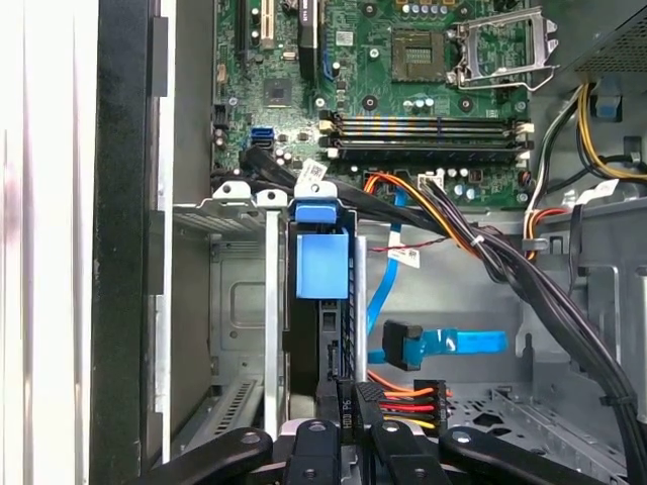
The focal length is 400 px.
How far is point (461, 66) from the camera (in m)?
0.307
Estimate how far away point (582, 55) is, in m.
0.263
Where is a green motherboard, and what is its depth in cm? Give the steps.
Position in the image: (374, 78)
Edges: (214, 104), (527, 104)
Size in pixels = 527 - 214 = 313 px
Physical size ≈ 24.1 cm
Depth = focal length · physical size / size in pixels = 400 · 24.1 / 313 = 30.8 cm
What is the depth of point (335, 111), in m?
0.309
